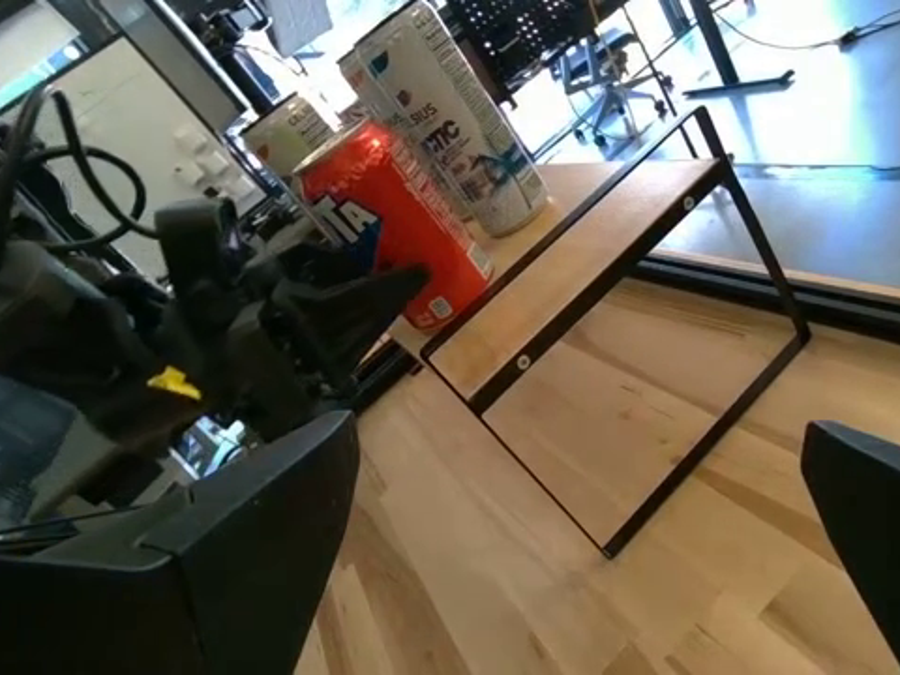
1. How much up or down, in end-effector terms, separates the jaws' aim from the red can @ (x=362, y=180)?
0.021 m up
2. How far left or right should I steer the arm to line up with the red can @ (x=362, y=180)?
0.105 m to the left
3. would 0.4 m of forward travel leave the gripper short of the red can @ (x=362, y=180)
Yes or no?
no
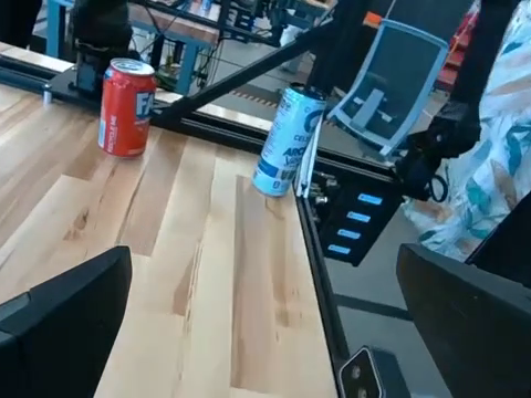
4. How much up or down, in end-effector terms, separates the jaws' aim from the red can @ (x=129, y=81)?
0.045 m up
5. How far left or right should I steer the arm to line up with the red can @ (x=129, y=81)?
0.137 m to the left
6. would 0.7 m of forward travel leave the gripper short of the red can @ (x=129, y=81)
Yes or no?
no
